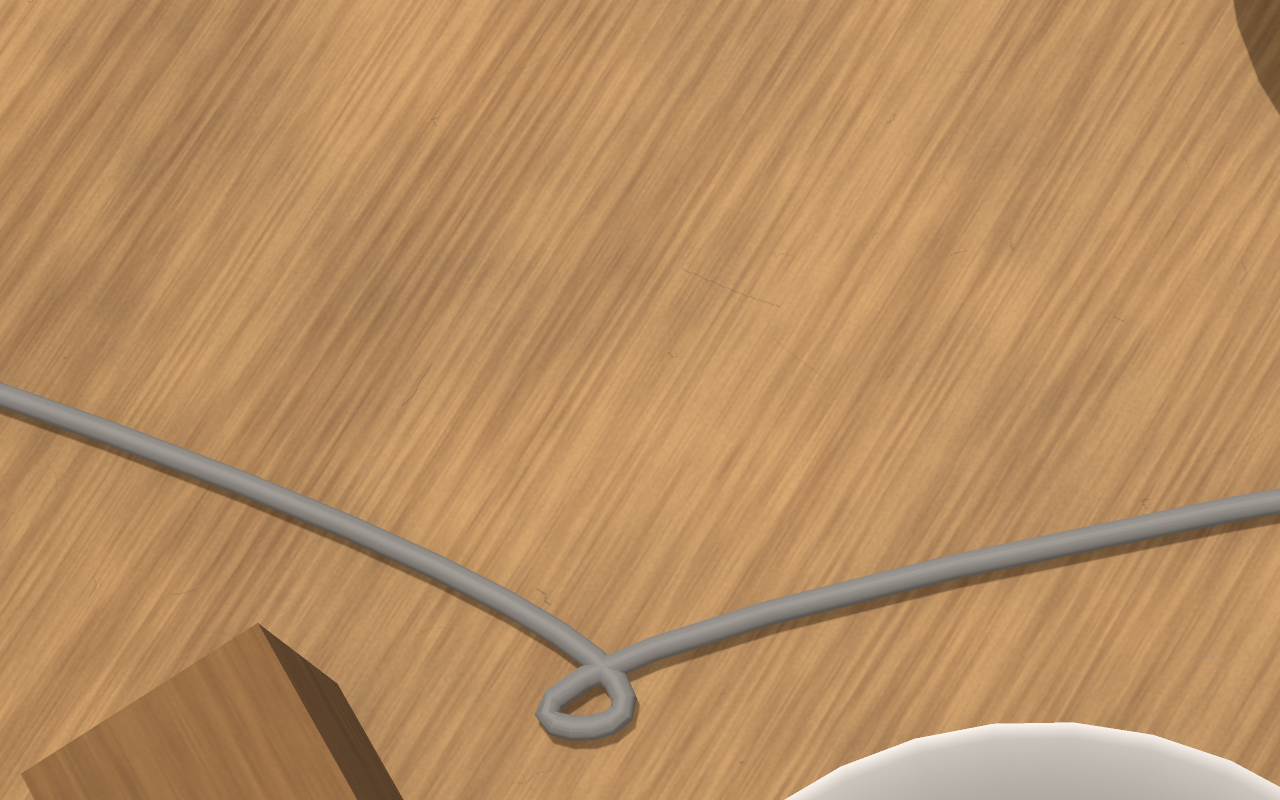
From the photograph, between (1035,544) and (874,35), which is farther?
(874,35)

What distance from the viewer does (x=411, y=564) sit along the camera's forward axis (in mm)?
613

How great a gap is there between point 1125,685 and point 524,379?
5.28 inches

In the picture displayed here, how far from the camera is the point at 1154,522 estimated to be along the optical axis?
1.922 ft

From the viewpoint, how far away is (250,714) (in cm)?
56.0

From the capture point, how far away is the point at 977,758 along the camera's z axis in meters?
0.568

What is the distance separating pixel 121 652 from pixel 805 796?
145 millimetres

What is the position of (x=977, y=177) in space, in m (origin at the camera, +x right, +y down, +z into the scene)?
(0.067, -0.044, 0.619)

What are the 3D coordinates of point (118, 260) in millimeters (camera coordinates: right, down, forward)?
(-109, -29, 650)

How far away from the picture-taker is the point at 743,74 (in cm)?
63.6

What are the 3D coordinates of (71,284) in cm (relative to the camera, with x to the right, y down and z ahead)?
(-11.8, -2.4, 65.1)

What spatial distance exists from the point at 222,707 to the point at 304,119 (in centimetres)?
14.5

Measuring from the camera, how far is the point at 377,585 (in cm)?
61.7

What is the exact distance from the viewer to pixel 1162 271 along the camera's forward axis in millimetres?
605

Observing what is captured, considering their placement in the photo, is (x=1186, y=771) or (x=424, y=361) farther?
(x=424, y=361)

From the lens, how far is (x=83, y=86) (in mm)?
665

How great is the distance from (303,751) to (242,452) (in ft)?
0.308

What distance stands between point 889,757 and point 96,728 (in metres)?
0.144

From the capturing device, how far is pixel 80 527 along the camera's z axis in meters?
0.634

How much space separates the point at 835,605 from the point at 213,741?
12.1 centimetres
